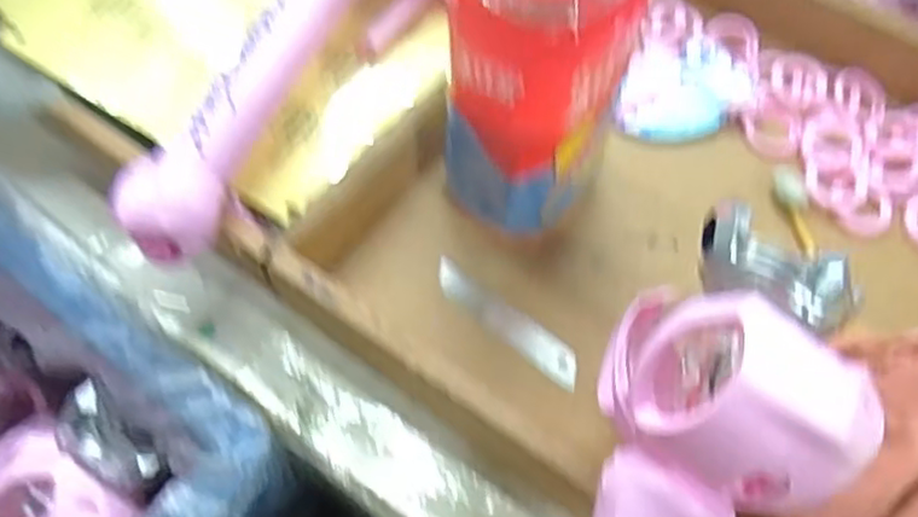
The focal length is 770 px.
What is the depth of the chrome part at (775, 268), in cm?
31.3
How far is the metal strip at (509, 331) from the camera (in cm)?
43.5
